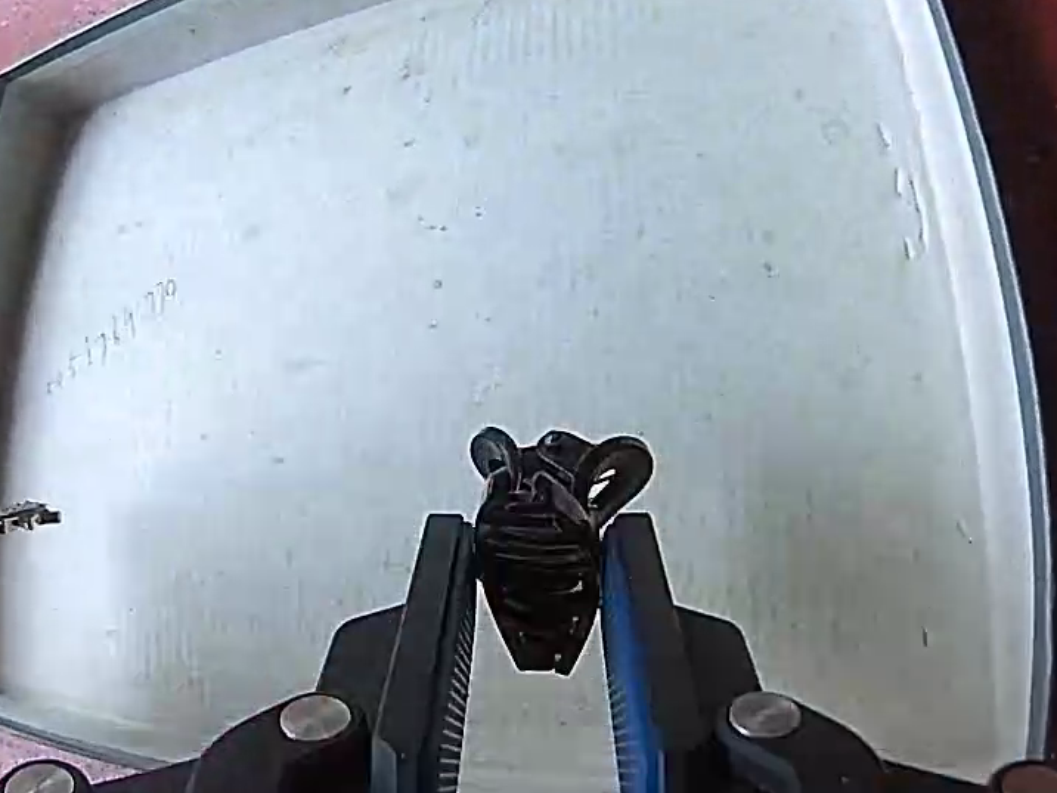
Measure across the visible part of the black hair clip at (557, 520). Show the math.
Real size ≈ 3.5 cm
Edges: (548, 672), (563, 432)
Size in the image = √((563 − 548)² + (672 − 432)²) = 240 px
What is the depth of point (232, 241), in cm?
25.1
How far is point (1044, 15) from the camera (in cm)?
18.6
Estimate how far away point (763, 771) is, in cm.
7.1
